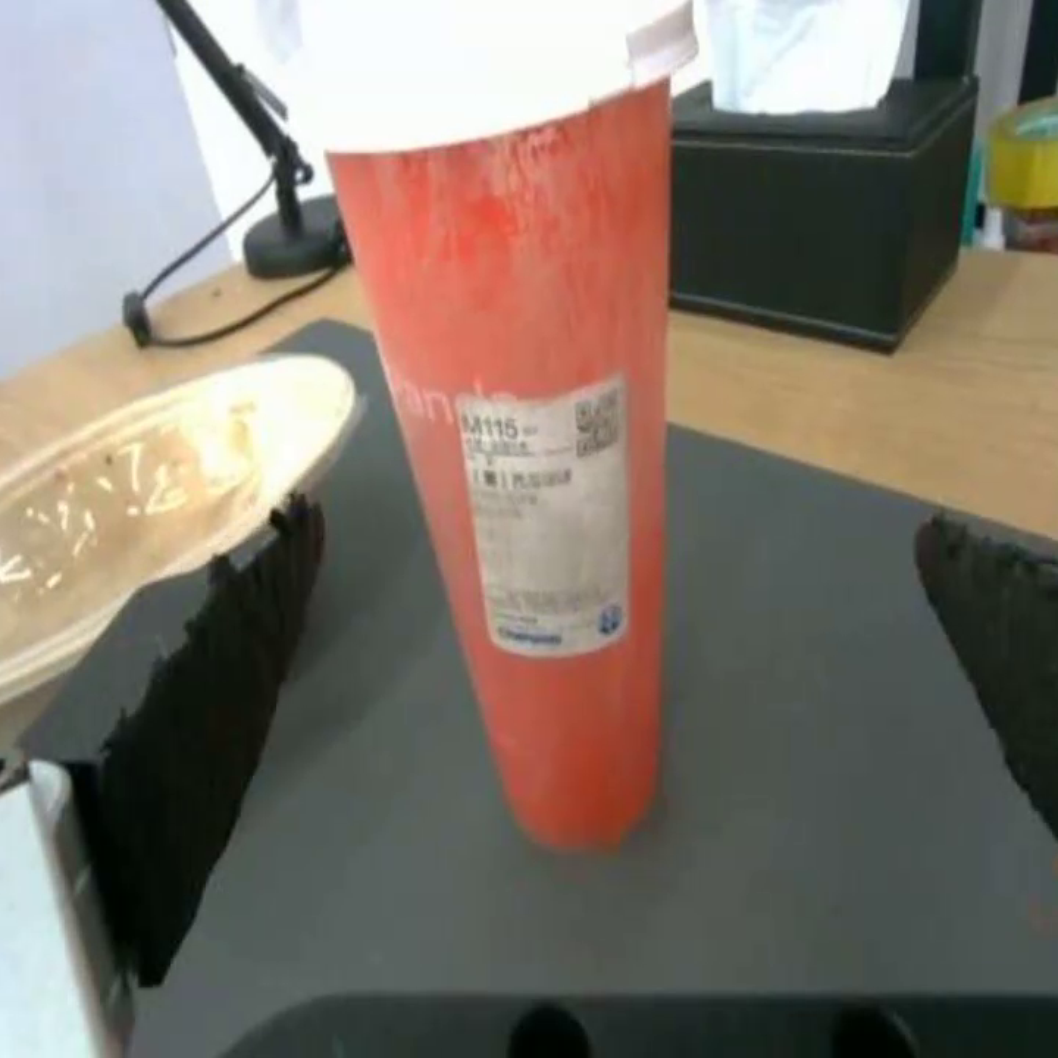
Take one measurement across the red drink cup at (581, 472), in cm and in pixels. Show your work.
Real span ≈ 16.5 cm
Opposite edges: (500, 132), (655, 778)
Span in the image = sqrt((655 - 500)^2 + (778 - 132)^2) = 664 px
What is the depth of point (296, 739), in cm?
29.0
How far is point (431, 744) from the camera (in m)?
0.277
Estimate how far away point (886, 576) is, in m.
0.297
